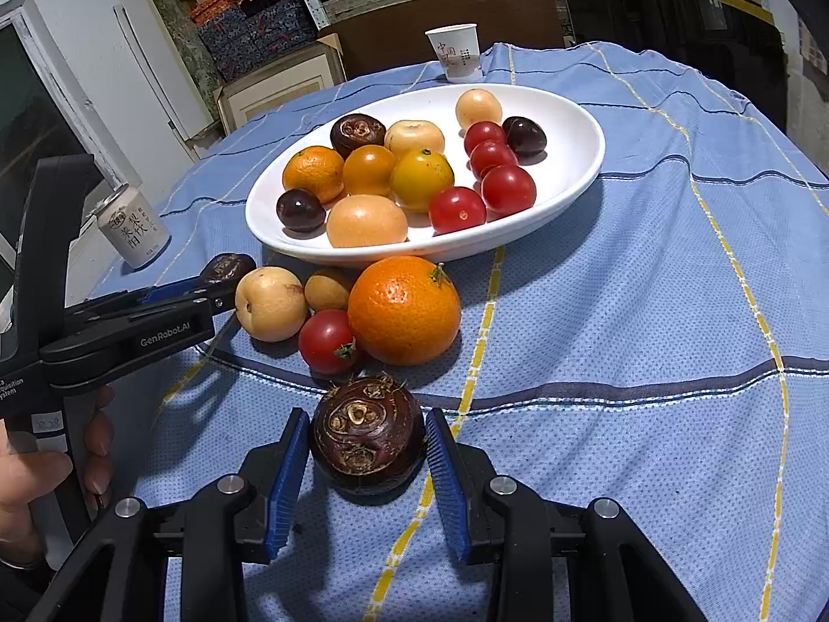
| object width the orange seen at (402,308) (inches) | 1.7 |
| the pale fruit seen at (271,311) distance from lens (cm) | 16.7 |
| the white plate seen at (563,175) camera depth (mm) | 181 |
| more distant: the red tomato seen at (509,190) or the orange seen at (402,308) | red tomato |
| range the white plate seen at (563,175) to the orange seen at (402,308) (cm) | 14.8 |
